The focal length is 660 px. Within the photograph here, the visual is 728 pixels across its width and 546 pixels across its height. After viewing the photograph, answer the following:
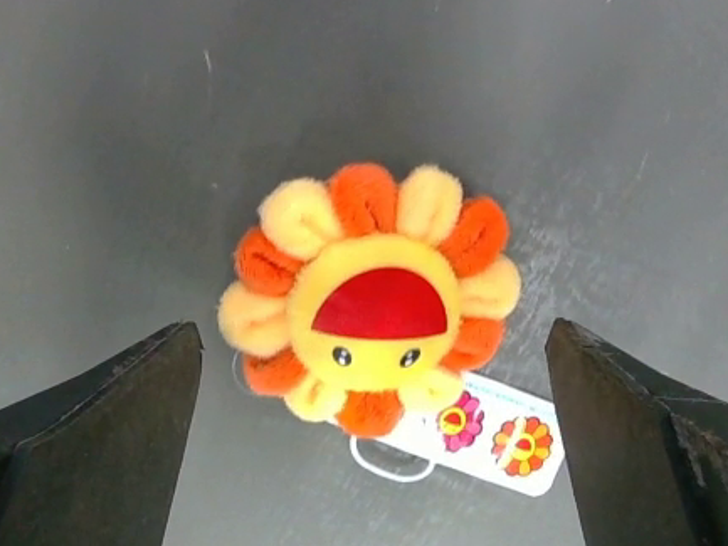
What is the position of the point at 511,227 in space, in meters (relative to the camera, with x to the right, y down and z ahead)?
(0.037, -0.011, 0.164)

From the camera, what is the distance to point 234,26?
143mm

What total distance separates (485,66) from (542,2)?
19mm

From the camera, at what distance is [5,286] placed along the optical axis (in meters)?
0.155

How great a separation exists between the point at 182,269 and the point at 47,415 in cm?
6.9

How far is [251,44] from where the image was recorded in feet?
0.476

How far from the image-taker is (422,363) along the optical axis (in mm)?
153

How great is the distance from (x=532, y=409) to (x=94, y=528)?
0.384ft

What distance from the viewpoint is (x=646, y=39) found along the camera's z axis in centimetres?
15.3

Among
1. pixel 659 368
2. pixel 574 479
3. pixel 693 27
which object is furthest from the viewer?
pixel 659 368

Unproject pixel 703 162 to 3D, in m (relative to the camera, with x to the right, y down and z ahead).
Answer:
(0.086, -0.028, 0.164)

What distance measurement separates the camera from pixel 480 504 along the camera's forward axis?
18.7 centimetres

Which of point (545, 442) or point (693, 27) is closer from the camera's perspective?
point (693, 27)

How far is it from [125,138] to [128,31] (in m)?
0.023

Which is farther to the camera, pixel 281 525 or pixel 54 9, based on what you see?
pixel 281 525

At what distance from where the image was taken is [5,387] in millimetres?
162

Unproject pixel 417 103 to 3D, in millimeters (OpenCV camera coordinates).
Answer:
(13, -40, 152)

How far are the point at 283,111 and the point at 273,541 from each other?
0.117m

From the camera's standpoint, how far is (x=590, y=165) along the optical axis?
161 mm

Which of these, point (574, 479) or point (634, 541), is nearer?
point (634, 541)

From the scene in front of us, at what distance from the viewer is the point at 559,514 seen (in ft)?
0.625

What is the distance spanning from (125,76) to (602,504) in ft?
0.427

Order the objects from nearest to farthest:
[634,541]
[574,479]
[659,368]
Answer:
[634,541]
[574,479]
[659,368]
